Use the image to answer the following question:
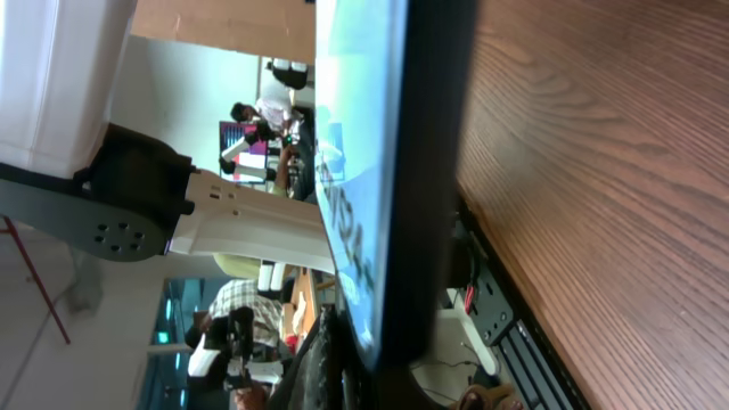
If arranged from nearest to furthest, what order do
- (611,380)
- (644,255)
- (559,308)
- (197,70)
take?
(644,255), (611,380), (559,308), (197,70)

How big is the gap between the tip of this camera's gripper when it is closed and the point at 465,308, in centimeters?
39.4

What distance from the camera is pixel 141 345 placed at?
4.336m

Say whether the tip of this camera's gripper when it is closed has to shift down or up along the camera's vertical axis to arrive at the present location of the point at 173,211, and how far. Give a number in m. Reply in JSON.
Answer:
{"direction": "up", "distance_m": 0.029}

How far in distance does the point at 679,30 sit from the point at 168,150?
16.35 inches

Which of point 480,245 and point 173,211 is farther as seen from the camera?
point 480,245

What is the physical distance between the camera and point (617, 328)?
0.301 m

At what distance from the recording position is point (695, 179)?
0.835ft

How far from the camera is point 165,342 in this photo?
4.490 m

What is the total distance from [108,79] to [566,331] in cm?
43.1

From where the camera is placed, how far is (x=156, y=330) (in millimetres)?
4526

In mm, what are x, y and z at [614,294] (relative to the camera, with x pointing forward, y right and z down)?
(306, 211, 76)

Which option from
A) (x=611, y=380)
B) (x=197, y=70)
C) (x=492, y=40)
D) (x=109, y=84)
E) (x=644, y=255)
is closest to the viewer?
(x=109, y=84)

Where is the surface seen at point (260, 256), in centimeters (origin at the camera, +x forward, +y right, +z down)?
(35.0, -9.6, 5.1)

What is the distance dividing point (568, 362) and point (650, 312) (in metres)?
0.097

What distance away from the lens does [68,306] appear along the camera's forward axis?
423.3 cm

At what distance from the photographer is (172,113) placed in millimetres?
4108

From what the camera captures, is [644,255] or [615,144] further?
[615,144]

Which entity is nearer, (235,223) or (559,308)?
(235,223)

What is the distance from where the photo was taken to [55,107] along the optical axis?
23.1cm

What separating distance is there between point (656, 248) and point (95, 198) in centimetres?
41.3

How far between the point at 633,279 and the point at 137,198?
391 millimetres

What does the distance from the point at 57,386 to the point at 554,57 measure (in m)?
5.077

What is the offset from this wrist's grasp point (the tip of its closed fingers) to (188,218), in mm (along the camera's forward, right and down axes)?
(207, -141, -23)

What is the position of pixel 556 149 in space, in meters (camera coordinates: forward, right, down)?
(0.373, 0.198, -0.054)

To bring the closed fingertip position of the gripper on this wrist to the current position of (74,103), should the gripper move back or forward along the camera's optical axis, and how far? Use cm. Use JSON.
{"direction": "forward", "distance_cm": 14.0}

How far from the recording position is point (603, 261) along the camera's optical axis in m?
0.317
